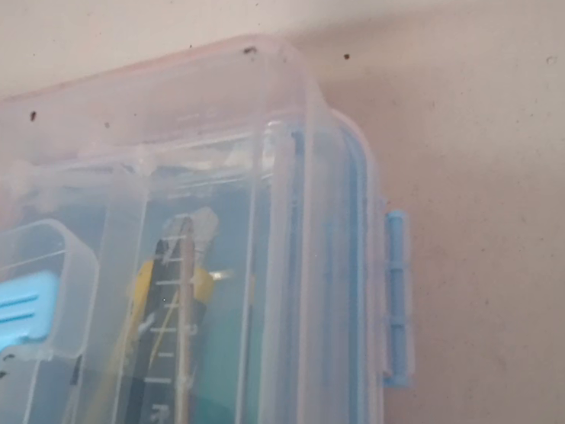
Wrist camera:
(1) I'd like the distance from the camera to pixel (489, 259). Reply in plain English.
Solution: The distance from the camera to pixel (489, 259) is 0.219 m.
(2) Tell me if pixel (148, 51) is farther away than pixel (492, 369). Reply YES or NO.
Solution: YES
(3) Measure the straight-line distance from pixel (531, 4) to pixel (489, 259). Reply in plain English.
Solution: The straight-line distance between pixel (531, 4) and pixel (489, 259) is 0.119 m.
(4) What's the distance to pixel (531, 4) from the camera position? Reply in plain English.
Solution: The distance between the lens and pixel (531, 4) is 0.262 m.
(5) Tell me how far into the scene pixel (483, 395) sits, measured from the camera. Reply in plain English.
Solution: The range from the camera to pixel (483, 395) is 0.199 m.
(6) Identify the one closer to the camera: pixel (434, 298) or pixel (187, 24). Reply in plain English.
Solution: Of pixel (434, 298) and pixel (187, 24), the lower depth value goes to pixel (434, 298).
